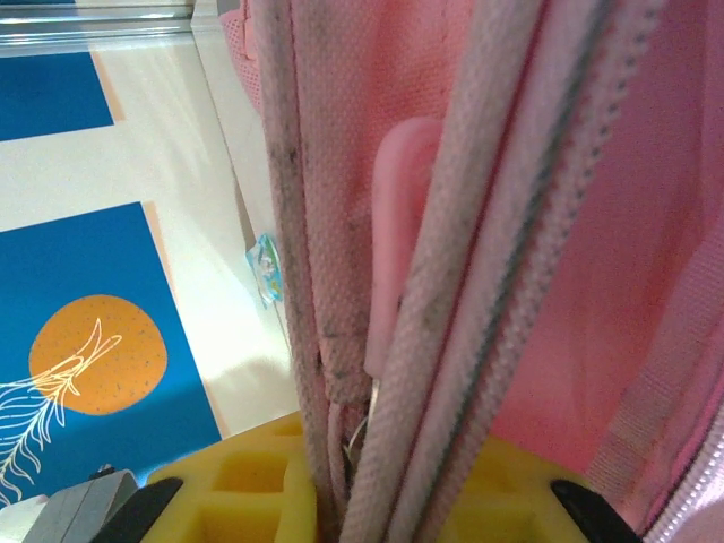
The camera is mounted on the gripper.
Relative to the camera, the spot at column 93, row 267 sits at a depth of 0.597 m.
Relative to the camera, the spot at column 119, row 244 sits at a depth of 0.612 m.
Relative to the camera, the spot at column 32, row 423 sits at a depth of 0.563 m.
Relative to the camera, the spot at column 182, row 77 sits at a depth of 0.648 m.
